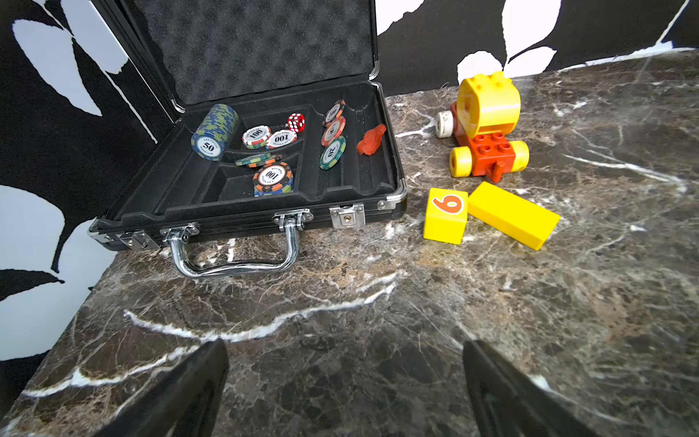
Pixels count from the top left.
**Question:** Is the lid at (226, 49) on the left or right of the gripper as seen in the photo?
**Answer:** Left.

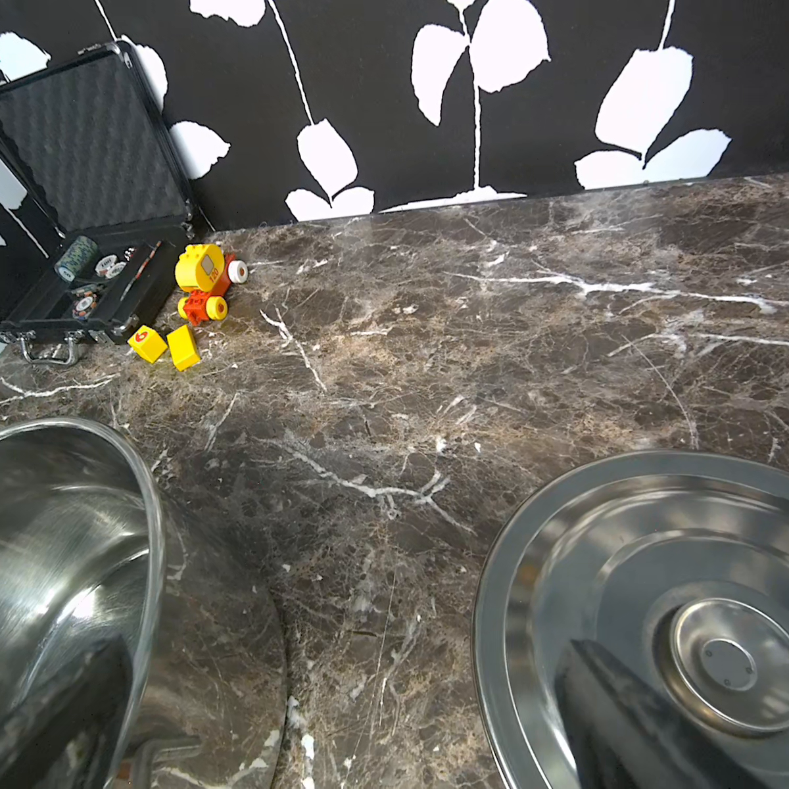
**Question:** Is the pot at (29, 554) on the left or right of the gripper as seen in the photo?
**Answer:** Left.

